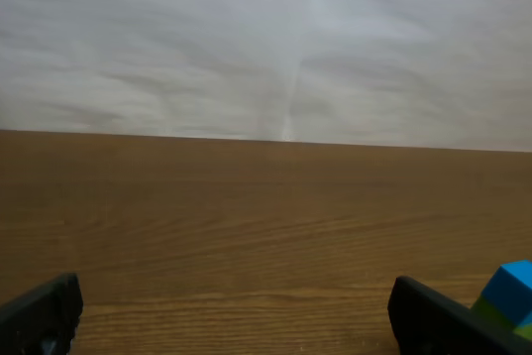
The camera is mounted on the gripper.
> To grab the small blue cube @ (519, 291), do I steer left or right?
right
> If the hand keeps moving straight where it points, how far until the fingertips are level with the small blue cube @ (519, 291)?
14.1cm
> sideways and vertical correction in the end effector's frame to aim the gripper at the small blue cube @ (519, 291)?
right: 23.2cm, down: 13.0cm
